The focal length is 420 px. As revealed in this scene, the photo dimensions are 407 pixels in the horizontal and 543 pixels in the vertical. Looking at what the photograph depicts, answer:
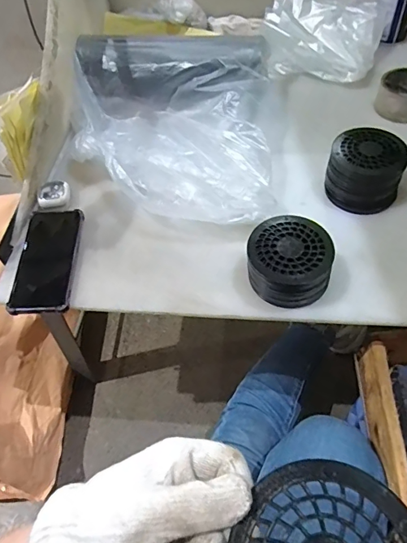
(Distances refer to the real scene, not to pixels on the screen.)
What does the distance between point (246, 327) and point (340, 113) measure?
0.453 m

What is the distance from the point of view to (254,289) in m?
0.520

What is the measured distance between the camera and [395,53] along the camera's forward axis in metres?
0.789

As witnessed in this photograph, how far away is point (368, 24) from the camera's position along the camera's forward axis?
75.0 centimetres

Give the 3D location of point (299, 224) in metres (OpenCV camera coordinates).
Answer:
(0.116, -0.056, 0.506)

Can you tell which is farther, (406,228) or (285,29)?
(285,29)

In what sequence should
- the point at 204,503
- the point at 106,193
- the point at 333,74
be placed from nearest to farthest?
the point at 204,503 → the point at 106,193 → the point at 333,74

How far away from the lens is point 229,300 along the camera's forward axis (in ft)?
1.664

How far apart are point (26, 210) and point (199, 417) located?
0.497 meters

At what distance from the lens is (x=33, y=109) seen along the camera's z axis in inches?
22.34

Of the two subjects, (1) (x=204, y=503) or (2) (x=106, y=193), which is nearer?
(1) (x=204, y=503)

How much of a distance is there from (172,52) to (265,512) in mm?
639

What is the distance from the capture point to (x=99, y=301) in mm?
527

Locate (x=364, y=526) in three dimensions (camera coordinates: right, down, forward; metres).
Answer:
(0.082, 0.130, 0.215)

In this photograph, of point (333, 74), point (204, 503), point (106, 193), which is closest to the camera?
point (204, 503)

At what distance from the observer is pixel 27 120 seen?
55.9 centimetres

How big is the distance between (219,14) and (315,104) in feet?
0.938

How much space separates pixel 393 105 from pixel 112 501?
679 mm

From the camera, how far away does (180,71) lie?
0.645 meters

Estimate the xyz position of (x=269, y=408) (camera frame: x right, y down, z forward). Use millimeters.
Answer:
(101, 209, 645)

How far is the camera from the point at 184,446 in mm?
256

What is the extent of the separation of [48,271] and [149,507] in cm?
55.7

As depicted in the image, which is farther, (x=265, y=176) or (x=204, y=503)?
(x=265, y=176)
